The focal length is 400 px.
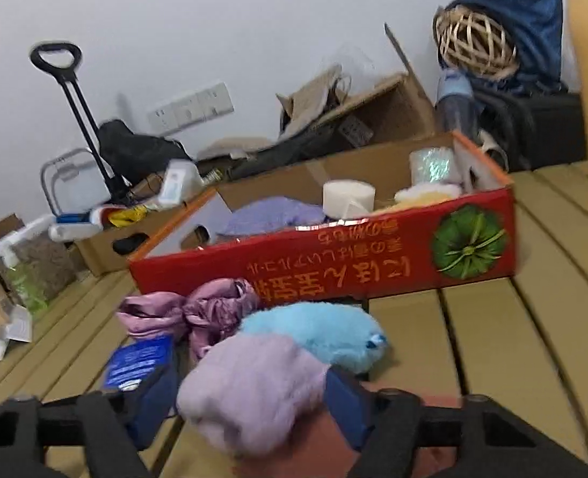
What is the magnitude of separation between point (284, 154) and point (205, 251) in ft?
0.973

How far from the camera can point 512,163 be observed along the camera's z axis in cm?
47.7

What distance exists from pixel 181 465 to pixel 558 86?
36.46 inches

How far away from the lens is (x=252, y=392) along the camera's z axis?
6.05 inches

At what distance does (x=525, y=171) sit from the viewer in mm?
450

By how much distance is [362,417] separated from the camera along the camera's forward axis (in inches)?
3.51

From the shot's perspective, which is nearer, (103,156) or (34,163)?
(103,156)

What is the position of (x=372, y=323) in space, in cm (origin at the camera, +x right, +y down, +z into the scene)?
(4.6, 4.8, 22.4)

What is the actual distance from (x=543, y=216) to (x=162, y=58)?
103.5 centimetres

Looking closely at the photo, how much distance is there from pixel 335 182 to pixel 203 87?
0.739 meters

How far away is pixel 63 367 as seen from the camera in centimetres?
34.2

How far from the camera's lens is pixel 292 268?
0.302 m

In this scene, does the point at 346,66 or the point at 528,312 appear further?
the point at 346,66

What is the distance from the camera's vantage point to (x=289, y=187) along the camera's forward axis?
51.2 centimetres

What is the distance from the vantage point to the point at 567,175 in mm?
402

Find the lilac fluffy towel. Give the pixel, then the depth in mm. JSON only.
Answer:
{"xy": [249, 390], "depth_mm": 155}

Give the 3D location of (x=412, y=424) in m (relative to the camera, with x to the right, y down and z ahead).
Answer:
(0.027, 0.039, 0.078)

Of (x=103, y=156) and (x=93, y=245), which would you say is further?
(x=103, y=156)
